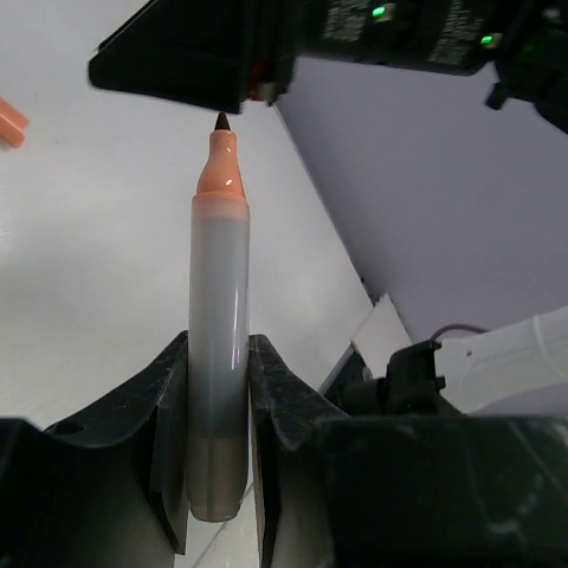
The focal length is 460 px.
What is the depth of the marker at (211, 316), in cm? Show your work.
Physical size ≈ 1.4 cm
Edge pixels: (190, 316), (246, 317)
Size in the image = √((246 - 190)² + (317 - 316)²) = 56 px
Distance from the camera = focal length × physical size / size in the image = 460 × 1.4 / 56 = 11.5 cm
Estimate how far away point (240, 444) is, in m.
0.04
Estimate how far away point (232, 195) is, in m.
0.12
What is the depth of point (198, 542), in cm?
9.5
